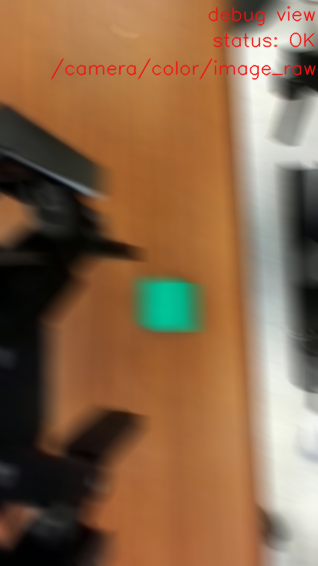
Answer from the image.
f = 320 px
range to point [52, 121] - 24.8 centimetres
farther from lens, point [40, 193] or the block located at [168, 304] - the block located at [168, 304]
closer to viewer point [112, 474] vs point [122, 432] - point [122, 432]
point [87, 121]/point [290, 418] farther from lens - point [290, 418]
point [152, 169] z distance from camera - 22.5 centimetres
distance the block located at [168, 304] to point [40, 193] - 10.2 centimetres
